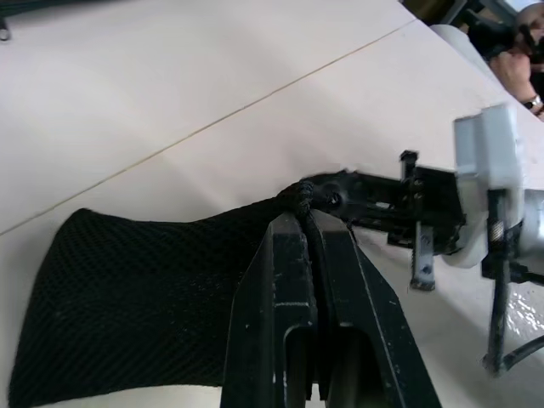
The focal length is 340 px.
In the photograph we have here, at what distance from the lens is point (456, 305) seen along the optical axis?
0.251 metres

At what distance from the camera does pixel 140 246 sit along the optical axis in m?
0.138

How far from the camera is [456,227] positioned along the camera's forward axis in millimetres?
158

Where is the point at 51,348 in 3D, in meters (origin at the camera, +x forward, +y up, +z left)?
(0.137, -0.060, 0.092)

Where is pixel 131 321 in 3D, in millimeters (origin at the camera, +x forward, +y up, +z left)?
(129, -46, 55)

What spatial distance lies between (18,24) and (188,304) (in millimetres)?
258

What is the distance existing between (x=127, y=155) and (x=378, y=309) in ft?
0.670

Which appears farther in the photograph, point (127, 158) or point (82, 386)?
point (127, 158)

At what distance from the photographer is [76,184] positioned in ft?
0.645

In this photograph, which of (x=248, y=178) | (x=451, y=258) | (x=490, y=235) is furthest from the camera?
(x=248, y=178)

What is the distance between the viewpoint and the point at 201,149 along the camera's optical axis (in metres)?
0.248

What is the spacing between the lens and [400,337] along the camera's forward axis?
5.7 cm

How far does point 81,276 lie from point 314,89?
281mm

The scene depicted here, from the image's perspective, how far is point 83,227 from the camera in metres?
0.162

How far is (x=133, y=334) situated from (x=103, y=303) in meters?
0.018

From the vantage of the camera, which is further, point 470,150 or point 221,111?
point 221,111

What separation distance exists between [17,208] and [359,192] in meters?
0.186

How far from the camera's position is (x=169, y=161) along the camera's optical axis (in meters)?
0.231

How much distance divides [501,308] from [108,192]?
20.4 centimetres

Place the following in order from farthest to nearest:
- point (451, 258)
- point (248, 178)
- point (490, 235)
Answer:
point (248, 178) → point (451, 258) → point (490, 235)

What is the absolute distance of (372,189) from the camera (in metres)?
0.194

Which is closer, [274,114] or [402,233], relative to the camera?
[402,233]

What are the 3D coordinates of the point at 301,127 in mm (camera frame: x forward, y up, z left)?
(304, 70, -26)
